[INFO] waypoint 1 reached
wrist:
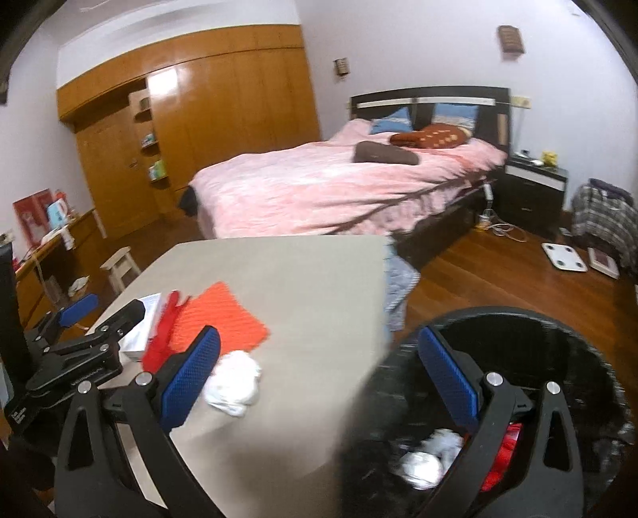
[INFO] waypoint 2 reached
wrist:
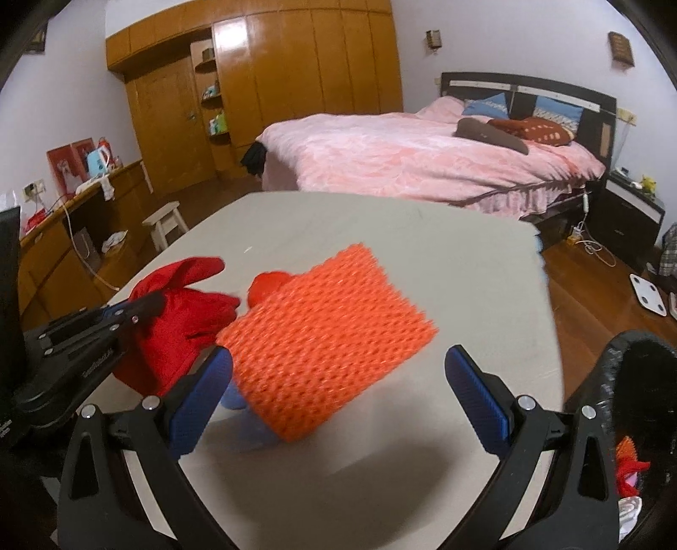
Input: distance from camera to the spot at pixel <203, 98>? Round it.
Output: 86 inches
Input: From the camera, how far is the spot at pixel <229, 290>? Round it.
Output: 11 inches
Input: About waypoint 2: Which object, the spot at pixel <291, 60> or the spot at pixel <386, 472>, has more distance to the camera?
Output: The spot at pixel <291, 60>
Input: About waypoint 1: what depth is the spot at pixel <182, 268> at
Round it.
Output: 19 inches
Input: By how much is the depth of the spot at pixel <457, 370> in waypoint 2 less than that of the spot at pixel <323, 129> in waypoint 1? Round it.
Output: 126 inches
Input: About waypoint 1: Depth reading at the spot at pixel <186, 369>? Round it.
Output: 3 inches
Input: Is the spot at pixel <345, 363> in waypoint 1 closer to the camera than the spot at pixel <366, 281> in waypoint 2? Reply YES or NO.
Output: NO
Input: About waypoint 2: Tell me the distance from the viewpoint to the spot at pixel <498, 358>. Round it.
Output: 7 inches
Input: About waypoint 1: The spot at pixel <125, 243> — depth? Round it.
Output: 98 inches
